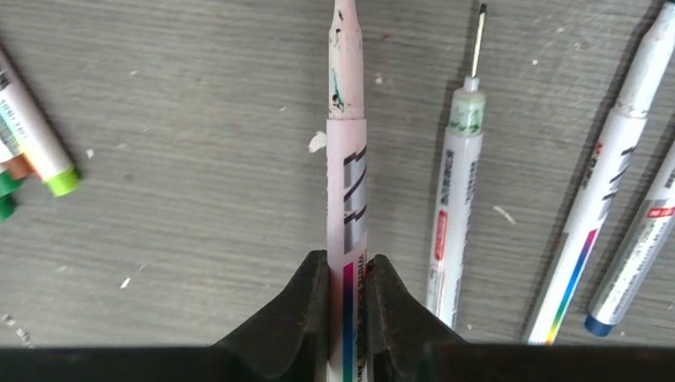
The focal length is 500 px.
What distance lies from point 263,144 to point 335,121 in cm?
5.1

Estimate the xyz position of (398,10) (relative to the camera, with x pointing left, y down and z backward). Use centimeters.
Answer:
(-1.7, -5.0, -13.9)

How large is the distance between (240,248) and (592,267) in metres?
0.13

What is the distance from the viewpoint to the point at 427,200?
0.546 feet

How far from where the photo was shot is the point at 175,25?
0.15 meters

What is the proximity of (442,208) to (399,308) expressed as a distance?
0.07 m

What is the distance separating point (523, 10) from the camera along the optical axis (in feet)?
0.44

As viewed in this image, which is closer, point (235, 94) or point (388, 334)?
point (388, 334)

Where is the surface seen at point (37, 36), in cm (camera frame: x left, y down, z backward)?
(9.3, -4.8, -15.9)

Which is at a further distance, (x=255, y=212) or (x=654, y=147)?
(x=255, y=212)

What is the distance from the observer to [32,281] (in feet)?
0.70

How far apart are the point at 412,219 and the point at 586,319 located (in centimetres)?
7.3

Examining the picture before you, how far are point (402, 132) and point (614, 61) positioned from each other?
63mm

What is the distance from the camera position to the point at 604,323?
6.59 inches

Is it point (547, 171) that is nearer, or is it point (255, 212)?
point (547, 171)

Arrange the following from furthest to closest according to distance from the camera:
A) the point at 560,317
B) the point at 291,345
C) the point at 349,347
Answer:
the point at 560,317 → the point at 349,347 → the point at 291,345

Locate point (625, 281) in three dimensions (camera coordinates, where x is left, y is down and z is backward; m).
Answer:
(-0.094, 0.029, -0.158)

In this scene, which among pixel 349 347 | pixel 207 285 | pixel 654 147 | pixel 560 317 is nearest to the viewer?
pixel 349 347

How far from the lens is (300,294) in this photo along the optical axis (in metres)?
0.11

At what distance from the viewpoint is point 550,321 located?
170 mm

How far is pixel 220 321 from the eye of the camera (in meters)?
0.21

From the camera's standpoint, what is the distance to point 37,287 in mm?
214

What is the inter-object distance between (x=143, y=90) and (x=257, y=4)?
48 mm
